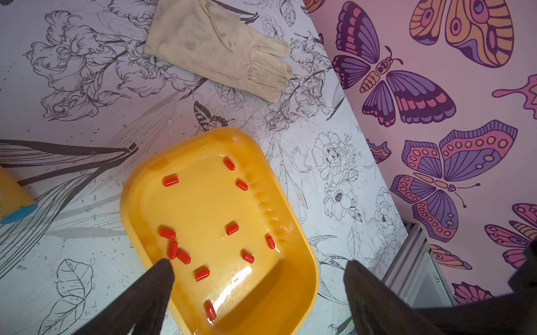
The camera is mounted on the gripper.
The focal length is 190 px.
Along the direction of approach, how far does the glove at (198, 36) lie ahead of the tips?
0.299 metres
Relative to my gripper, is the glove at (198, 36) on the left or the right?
left
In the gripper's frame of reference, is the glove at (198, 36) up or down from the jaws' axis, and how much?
up 0.124 metres
